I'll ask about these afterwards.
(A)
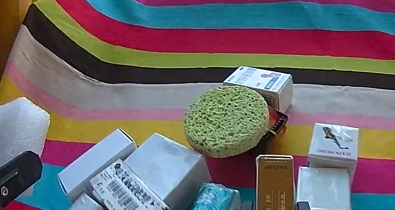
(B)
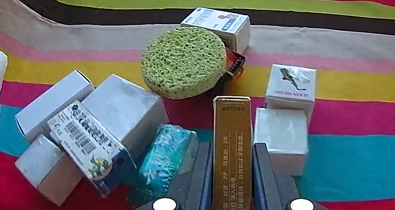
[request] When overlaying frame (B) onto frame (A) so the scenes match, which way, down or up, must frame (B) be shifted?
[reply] down
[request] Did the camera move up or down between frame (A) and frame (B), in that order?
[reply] down
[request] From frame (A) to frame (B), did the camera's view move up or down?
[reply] down
